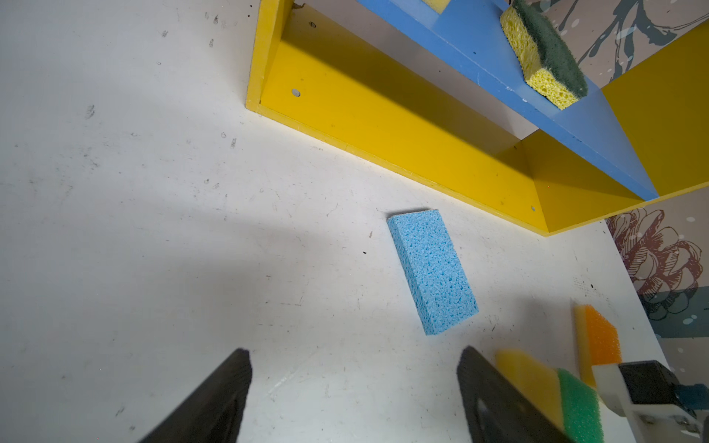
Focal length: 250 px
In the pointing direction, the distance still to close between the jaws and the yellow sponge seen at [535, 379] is 4.0 inches.
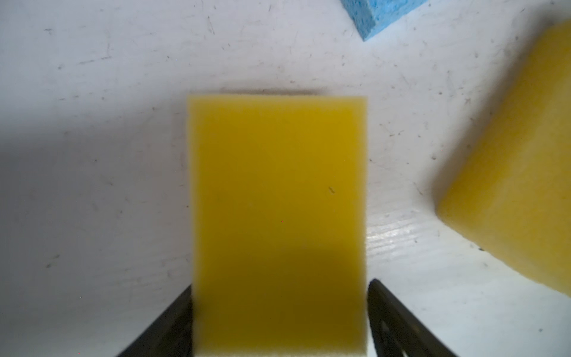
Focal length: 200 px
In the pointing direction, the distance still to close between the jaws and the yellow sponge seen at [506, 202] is 0.3 inches.
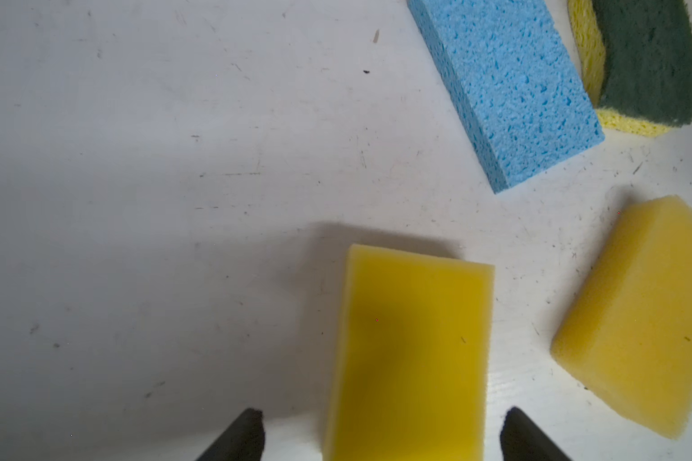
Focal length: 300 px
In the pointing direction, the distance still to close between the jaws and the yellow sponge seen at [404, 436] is 0.8 inches.
